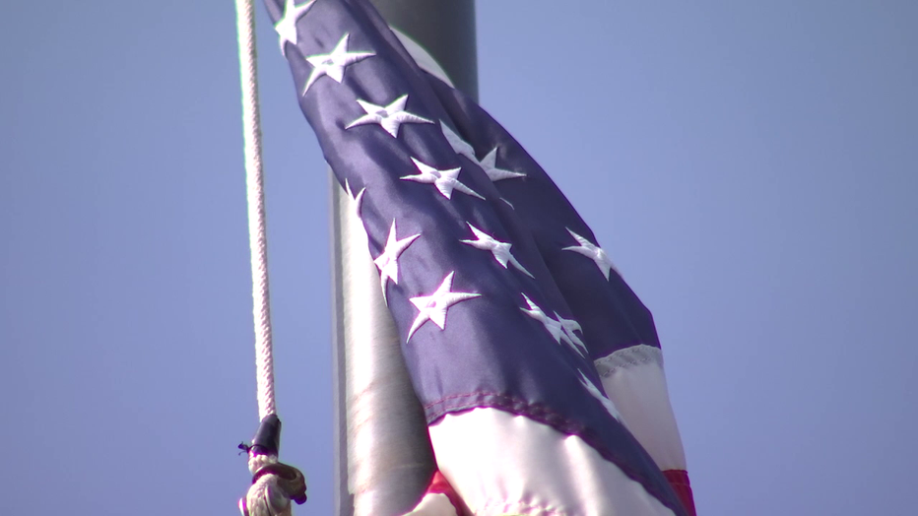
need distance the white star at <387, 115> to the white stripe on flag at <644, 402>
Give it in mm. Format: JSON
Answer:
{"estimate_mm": 249}
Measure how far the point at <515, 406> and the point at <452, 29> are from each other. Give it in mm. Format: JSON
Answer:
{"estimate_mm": 322}
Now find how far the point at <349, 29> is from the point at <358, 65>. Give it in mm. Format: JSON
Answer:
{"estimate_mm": 28}
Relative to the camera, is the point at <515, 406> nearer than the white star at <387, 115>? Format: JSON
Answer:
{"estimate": true}
